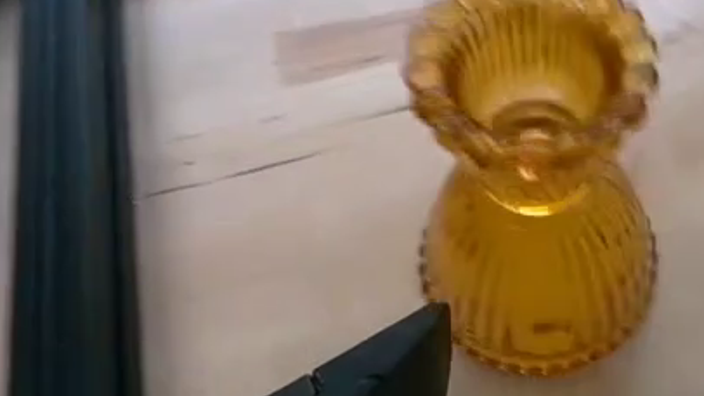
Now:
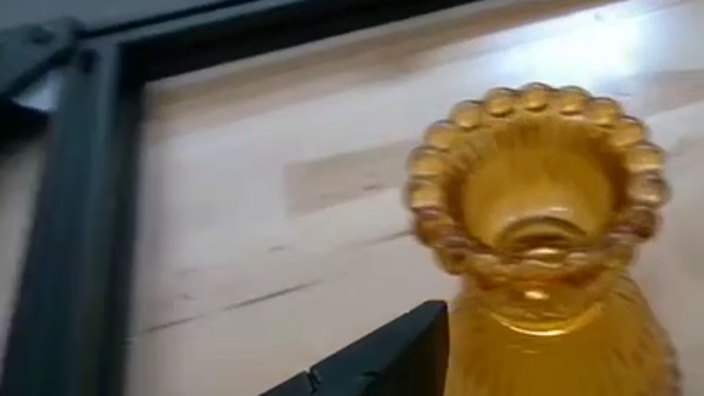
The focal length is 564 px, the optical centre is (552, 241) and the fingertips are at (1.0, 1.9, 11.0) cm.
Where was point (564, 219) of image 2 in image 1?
[557, 104]
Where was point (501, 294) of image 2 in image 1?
[494, 173]
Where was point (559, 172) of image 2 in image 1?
[554, 57]
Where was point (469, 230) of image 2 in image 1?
[465, 111]
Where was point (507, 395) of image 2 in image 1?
[495, 267]
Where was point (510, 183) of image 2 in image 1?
[507, 66]
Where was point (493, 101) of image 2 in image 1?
out of view
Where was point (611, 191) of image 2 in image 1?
[604, 79]
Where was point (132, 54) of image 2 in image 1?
out of view
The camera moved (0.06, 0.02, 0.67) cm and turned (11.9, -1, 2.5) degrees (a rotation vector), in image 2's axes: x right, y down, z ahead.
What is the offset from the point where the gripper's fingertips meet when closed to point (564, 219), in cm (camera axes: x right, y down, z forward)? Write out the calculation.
In image 1: (557, 104)
Lens distortion: small
Without the rotation = (557, 104) rotated by (-11.9, 1, -2.5) degrees = (563, 223)
Parallax in y = 223 - 219 = 4 px, too small to triangulate
Depth by eye ≈ 10.1 cm
Right of the camera = (x - centre x) * depth / focal length = (564 - 552) * 10.1 / 564 = 0.2 cm
Down from the camera = (y - centre y) * depth / focal length = (219 - 241) * 10.1 / 564 = -0.4 cm
From the fingertips = (right, down, depth) - fingertips = (0.2, -0.4, 10.1) - (1.0, 1.9, 11.0) = (-0.8, -2.3, -0.9) cm
Would closing now pinch that exact spot? no
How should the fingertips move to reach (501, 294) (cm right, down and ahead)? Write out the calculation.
In image 1: (494, 173)
Lens distortion: small
Without the rotation = (494, 173) rotated by (-11.9, 1, -2.5) degrees = (504, 293)
Parallax in x = 504 - 501 = 3 px, too small to triangulate
Depth by eye ≈ 9.1 cm
Right of the camera = (x - centre x) * depth / focal length = (501 - 552) * 9.1 / 564 = -0.8 cm
Down from the camera = (y - centre y) * depth / focal length = (294 - 241) * 9.1 / 564 = 0.9 cm
From the fingertips = (right, down, depth) - fingertips = (-0.8, 0.9, 9.1) - (1.0, 1.9, 11.0) = (-1.8, -1.0, -1.9) cm
Would closing now pinch that exact spot? maybe
